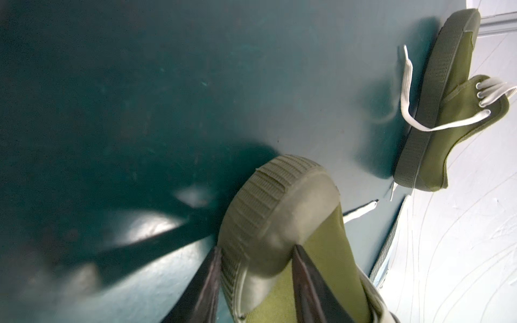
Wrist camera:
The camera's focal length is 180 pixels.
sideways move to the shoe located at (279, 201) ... Right by 1 cm
